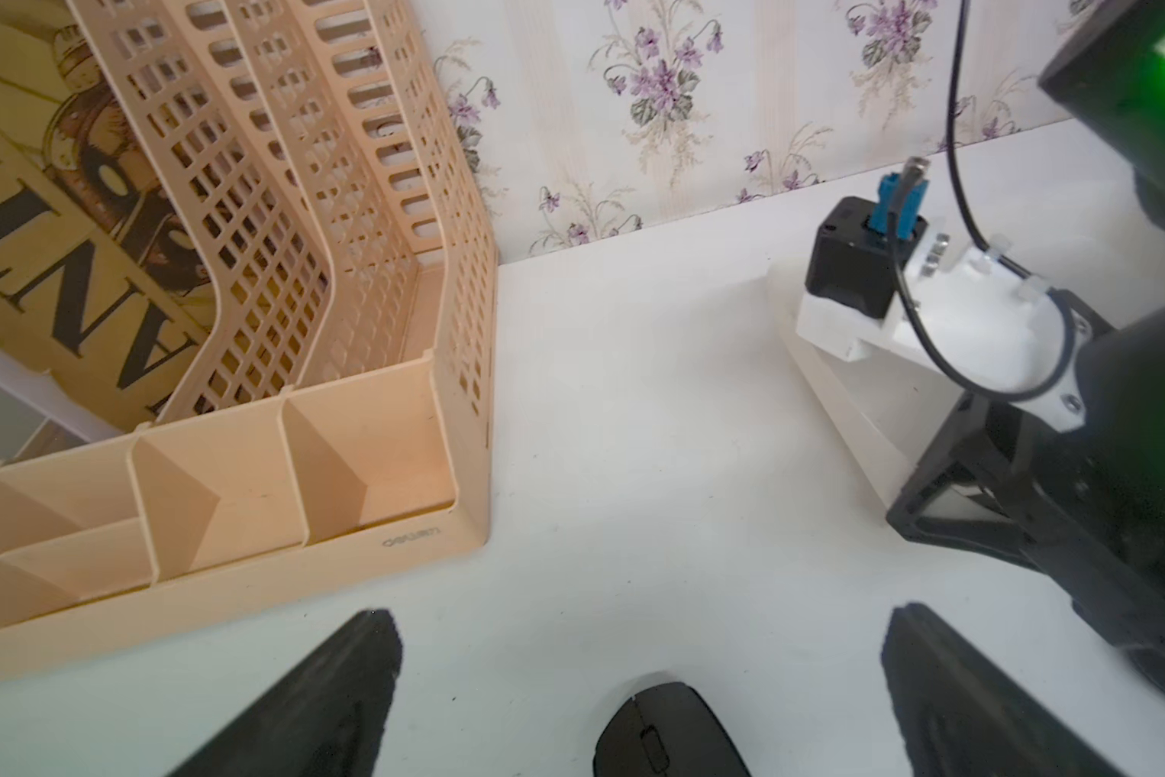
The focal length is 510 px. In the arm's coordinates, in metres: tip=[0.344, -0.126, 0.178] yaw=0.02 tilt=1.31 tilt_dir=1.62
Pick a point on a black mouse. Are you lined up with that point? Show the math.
Black mouse: at (664, 749)
Going straight down, the gripper lands: below the image
Offset right in the image ≈ -0.014 m
Offset up in the image ≈ 0.013 m
Image right, in the arm's axes = (cos(yaw), sin(yaw)) = (cos(0.02), sin(0.02)) = (1.000, 0.020)
Image up, in the arm's axes = (-sin(yaw), cos(yaw)) = (-0.020, 1.000)
Move = offset right · image right + offset up · image up = -0.014 · (1.000, 0.020) + 0.013 · (-0.020, 1.000) = (-0.014, 0.013) m
Target = tip + move = (0.344, -0.126) + (-0.014, 0.013) = (0.330, -0.113) m
Distance to move = √((-0.014)² + 0.013²) = 0.019 m
Lined up (within 0.02 m)? 0.019 < 0.02, so yes
